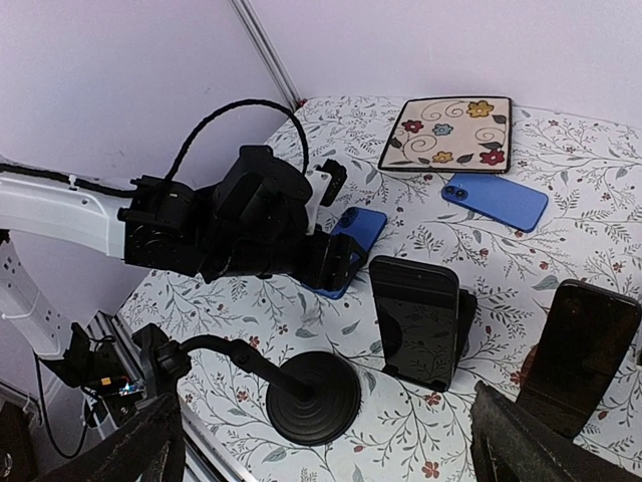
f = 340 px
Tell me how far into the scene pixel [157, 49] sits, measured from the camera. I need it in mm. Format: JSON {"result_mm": 598}
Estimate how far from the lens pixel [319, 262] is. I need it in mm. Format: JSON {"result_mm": 374}
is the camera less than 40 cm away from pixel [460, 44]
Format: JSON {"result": false}
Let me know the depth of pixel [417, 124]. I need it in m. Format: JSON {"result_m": 0.584}
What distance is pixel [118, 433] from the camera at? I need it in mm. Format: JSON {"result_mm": 66}
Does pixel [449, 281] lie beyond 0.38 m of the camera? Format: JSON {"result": false}
